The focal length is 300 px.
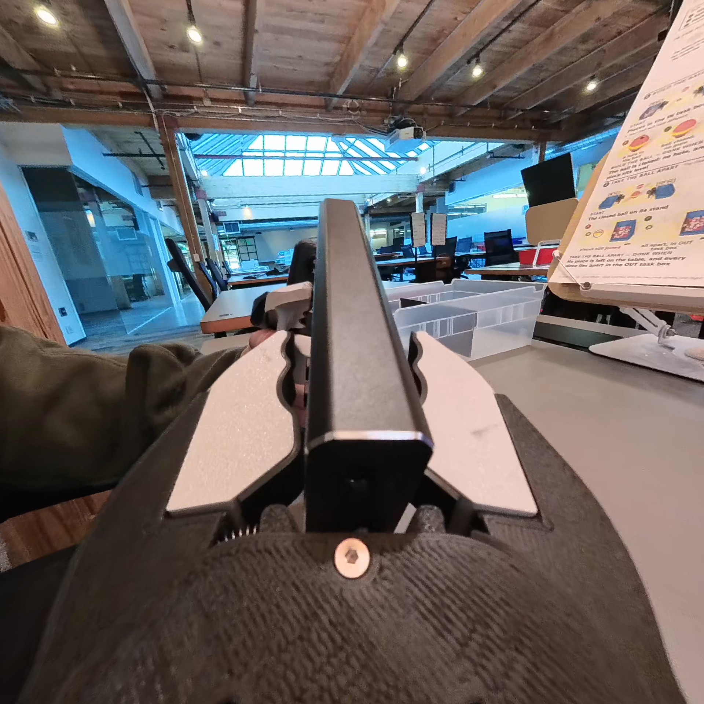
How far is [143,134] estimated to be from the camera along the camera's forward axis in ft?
15.815

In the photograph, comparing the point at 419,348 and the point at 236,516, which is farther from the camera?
the point at 419,348

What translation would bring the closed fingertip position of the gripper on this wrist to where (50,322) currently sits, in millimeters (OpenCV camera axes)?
(-713, -62, 555)

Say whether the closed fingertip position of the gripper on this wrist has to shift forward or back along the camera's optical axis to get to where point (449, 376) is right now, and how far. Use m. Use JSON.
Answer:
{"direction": "back", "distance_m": 0.046}

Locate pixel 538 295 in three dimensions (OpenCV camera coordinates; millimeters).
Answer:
(290, -88, 461)

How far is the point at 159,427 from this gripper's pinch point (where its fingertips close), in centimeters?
26.8

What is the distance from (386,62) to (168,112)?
310.9cm

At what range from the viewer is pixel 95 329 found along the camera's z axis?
4.761 meters

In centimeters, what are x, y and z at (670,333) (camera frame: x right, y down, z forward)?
(46.1, -2.7, 42.7)

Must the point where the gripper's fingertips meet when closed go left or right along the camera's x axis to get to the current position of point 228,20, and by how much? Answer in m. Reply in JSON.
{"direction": "left", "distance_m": 1.342}

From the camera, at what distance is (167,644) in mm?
41

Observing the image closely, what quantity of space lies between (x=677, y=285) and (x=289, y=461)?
0.435 m

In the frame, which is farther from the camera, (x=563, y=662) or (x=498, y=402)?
(x=498, y=402)

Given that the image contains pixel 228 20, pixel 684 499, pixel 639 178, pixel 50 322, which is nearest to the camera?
pixel 684 499

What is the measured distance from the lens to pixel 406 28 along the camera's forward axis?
3.612 meters

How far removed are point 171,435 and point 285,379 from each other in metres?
0.035

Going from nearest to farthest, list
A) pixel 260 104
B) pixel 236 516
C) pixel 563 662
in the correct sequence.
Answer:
pixel 563 662, pixel 236 516, pixel 260 104

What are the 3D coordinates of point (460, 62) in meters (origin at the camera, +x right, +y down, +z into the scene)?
(1.589, -4.250, 4.331)

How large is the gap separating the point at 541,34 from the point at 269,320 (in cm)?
618.7

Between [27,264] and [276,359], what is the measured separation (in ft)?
2.993

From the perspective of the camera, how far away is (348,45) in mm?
3770

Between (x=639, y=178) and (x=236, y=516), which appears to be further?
(x=639, y=178)

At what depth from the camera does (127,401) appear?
0.301 metres

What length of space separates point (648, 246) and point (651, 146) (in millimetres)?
145

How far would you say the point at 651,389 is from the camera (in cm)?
32.5

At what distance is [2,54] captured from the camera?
300.0 centimetres

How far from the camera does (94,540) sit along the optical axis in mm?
56
